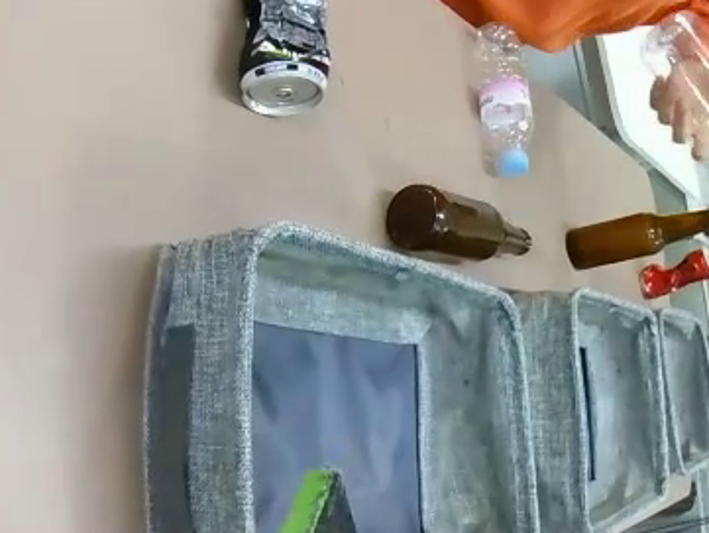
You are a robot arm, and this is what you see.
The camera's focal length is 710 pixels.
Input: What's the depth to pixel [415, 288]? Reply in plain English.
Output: The z-distance from the camera to pixel [415, 288] is 508 mm.
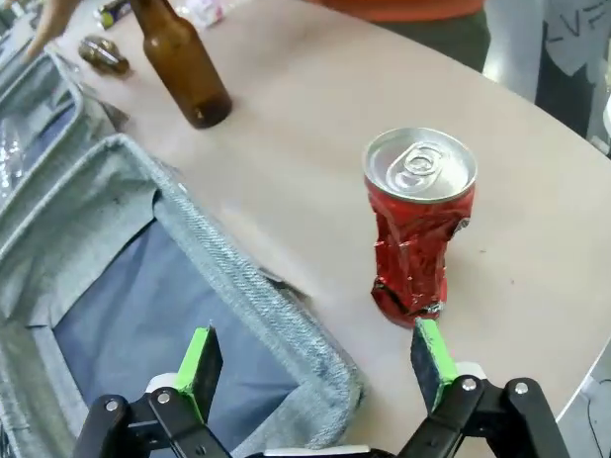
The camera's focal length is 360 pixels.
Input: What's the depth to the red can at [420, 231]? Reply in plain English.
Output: The z-distance from the camera to the red can at [420, 231] is 153 mm.
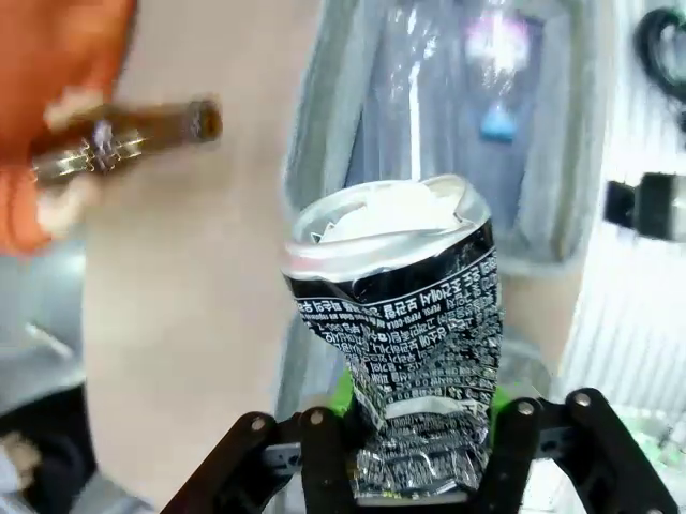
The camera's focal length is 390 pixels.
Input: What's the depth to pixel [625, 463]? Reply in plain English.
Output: The z-distance from the camera to pixel [625, 463] is 70 mm.
